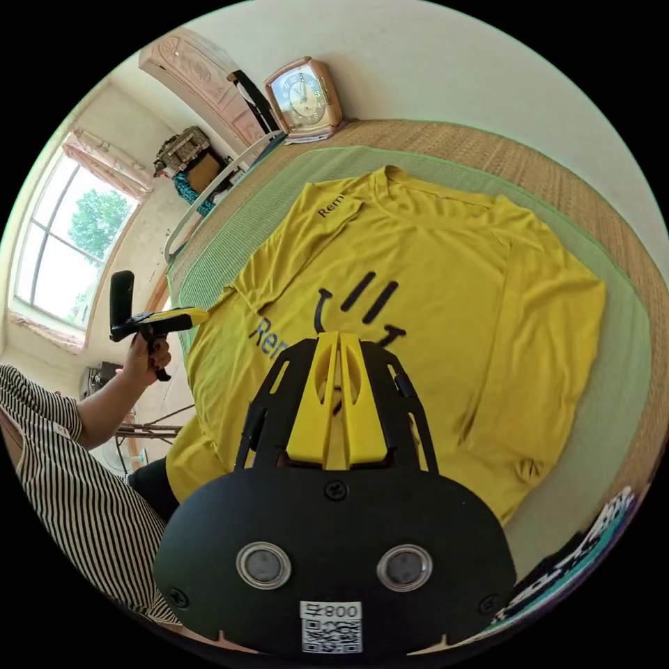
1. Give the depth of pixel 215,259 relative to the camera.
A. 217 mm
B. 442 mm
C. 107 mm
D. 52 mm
B.
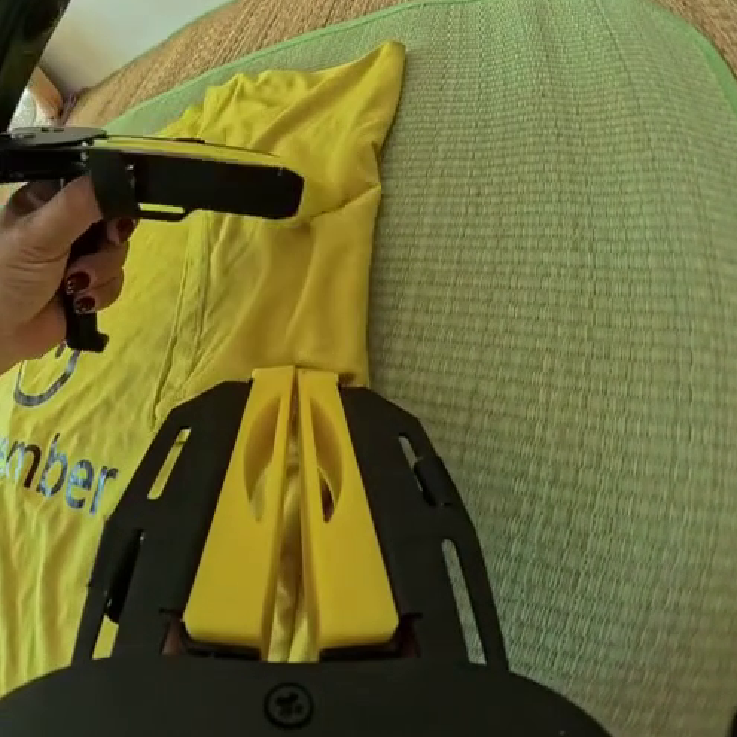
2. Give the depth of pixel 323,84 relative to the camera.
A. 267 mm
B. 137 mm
A.
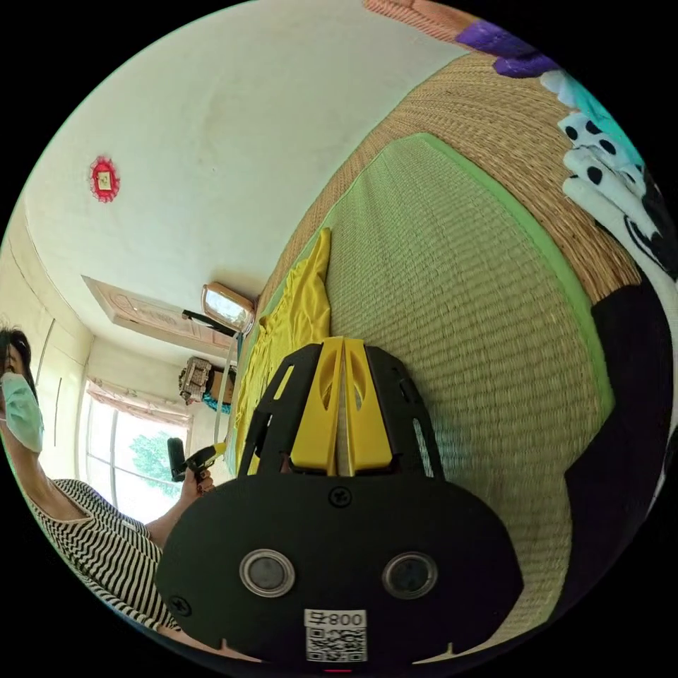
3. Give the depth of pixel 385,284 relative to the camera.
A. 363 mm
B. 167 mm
B.
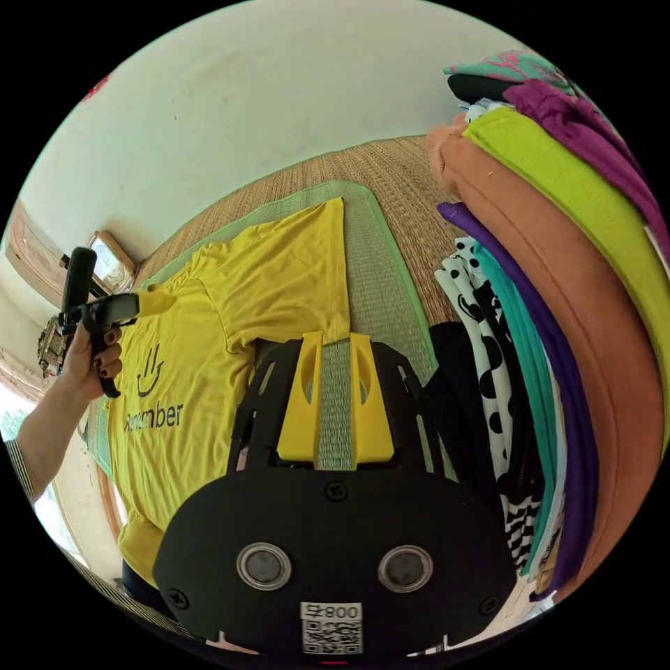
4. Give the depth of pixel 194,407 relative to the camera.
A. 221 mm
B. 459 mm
A.
